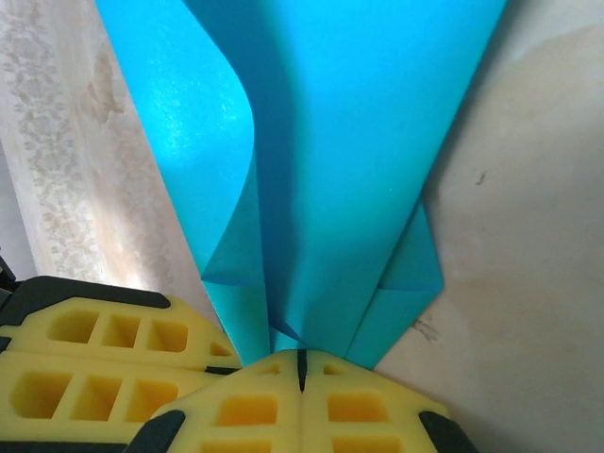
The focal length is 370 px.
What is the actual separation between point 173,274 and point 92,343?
2.39 inches

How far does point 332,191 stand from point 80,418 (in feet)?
0.24

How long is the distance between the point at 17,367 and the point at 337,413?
0.232 ft

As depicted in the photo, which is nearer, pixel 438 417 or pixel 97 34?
pixel 438 417

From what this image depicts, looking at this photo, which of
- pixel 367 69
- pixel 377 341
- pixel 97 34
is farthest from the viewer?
pixel 97 34

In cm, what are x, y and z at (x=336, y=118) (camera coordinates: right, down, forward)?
(0.5, -1.8, 5.8)

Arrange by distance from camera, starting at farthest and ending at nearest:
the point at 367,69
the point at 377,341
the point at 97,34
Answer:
the point at 97,34 → the point at 377,341 → the point at 367,69

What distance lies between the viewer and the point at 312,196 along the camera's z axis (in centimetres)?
6.6

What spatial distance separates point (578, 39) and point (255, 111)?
4.4 centimetres

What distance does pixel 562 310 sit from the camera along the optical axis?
50 millimetres

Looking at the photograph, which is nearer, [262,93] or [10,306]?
[262,93]

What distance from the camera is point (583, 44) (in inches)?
1.66

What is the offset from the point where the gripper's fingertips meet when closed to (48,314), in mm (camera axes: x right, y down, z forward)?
(-66, -14, 2)

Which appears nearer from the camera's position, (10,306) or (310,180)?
(310,180)

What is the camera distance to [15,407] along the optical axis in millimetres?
77

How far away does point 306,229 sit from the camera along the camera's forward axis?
0.228 ft

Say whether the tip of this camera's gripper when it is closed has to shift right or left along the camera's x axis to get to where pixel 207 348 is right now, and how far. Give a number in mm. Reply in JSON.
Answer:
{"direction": "left", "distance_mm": 27}

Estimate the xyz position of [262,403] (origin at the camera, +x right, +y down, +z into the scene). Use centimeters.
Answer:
(-0.8, 3.3, 7.1)

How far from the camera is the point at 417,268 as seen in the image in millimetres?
64

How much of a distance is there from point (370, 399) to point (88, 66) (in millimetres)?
187

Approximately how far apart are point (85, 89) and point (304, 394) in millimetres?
186

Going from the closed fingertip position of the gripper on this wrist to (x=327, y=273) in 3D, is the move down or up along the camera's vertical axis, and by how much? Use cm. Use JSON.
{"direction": "up", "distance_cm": 2.7}

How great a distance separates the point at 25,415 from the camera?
78mm

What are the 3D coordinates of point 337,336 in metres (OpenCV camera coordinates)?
(0.008, 0.023, 0.082)

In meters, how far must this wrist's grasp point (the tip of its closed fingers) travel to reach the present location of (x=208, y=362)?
0.03

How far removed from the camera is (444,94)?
0.05m

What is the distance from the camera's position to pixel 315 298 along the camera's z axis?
78mm
